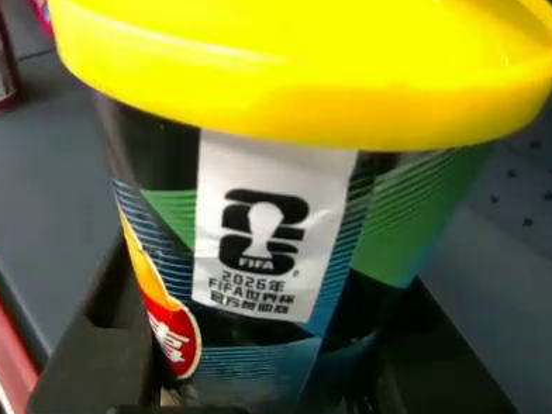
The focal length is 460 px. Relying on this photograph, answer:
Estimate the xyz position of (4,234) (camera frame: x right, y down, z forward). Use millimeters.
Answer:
(-168, 17, 266)

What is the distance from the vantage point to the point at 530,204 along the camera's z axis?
32.7 centimetres

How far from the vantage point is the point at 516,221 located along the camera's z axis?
33.8 centimetres

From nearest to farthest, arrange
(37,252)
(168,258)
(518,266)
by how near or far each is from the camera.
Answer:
(168,258), (37,252), (518,266)

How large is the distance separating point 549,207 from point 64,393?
324mm

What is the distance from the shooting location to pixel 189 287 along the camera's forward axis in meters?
0.06

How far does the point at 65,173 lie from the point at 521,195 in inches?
12.13

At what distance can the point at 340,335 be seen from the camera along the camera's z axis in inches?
2.89

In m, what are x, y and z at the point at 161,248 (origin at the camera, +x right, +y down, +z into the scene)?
(-0.015, 0.006, 0.061)

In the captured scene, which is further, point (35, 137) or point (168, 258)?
point (35, 137)

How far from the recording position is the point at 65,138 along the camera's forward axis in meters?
0.34

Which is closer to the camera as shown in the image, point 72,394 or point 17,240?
point 72,394

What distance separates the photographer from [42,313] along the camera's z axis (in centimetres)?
23.4

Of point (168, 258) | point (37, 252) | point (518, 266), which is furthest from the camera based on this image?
point (518, 266)

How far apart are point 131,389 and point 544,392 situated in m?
0.26

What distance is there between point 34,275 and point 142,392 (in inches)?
8.42

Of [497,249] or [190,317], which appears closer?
[190,317]

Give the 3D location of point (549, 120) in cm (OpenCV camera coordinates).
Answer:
(15.9, -5.1, 30.1)

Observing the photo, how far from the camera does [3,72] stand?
13.03 inches

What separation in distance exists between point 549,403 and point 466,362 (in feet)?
0.71

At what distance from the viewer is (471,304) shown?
0.957 ft

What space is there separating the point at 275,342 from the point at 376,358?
0.073ft

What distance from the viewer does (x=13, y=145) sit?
1.063ft
